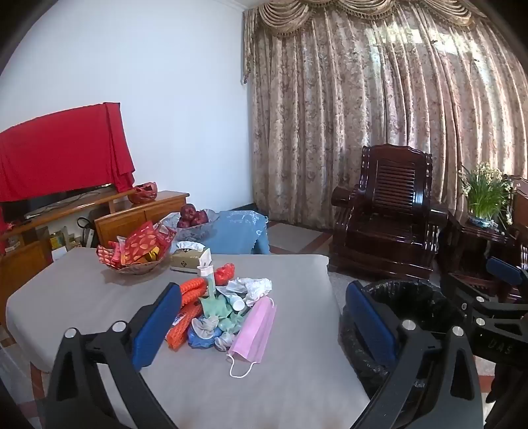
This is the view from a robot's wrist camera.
The breadth of the tissue box at [184, 259] is about 7.4cm.
From the tissue box at [184, 259] to the dark wooden armchair at [387, 227] it is 138.9cm.
